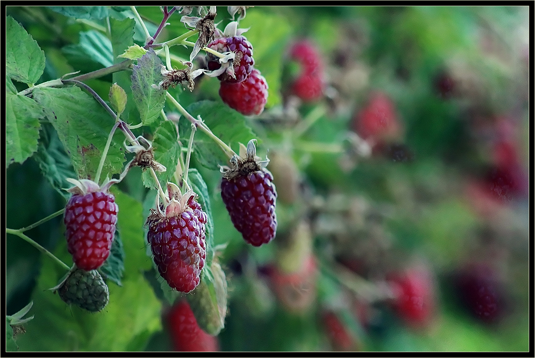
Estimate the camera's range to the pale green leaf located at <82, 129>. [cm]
About 27.5cm from the camera.
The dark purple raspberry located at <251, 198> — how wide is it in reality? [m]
Just about 0.019m.
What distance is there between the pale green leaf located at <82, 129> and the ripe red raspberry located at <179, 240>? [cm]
I get 5.2cm.
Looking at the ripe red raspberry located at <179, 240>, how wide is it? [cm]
My estimate is 1.9cm.
